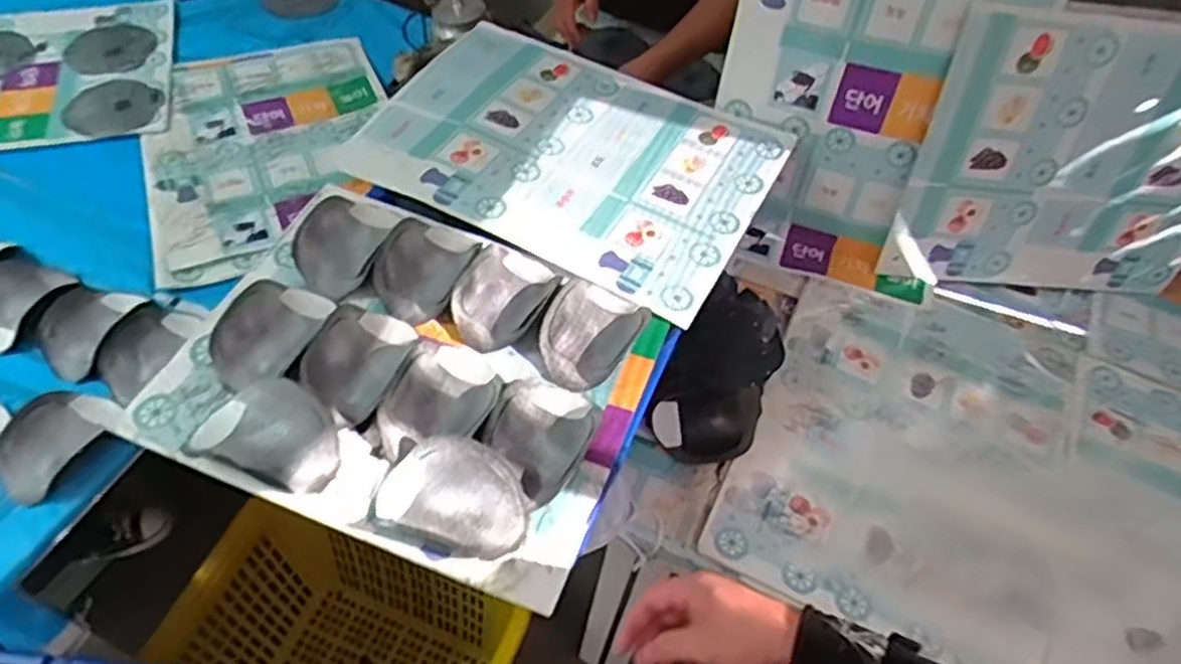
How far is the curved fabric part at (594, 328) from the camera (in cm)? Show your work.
Opposite edges: (610, 292), (557, 385)
Actual size ≈ 11.8 cm
Size in the image = √((610 - 557)² + (385 - 292)²) = 107 px
Focal length ≈ 770 px
Distance = focal length × actual size / size in the image = 770 × 11.8 / 107 = 84.9 cm
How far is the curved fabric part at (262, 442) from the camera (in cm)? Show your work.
Opposite edges: (209, 417), (338, 468)
Actual size ≈ 13.3 cm
Size in the image = √((338 - 209)² + (468 - 417)²) = 139 px
Distance = focal length × actual size / size in the image = 770 × 13.3 / 139 = 73.7 cm
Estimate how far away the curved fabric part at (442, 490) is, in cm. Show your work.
Opposite edges: (386, 471), (526, 534)
Actual size ≈ 14.3 cm
Size in the image = √((526 - 386)² + (534 - 471)²) = 154 px
Distance = focal length × actual size / size in the image = 770 × 14.3 / 154 = 71.5 cm
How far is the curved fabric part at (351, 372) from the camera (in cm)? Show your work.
Opposite edges: (395, 318), (334, 413)
Actual size ≈ 11.8 cm
Size in the image = √((395 - 334)² + (413 - 318)²) = 113 px
Distance = focal length × actual size / size in the image = 770 × 11.8 / 113 = 80.4 cm
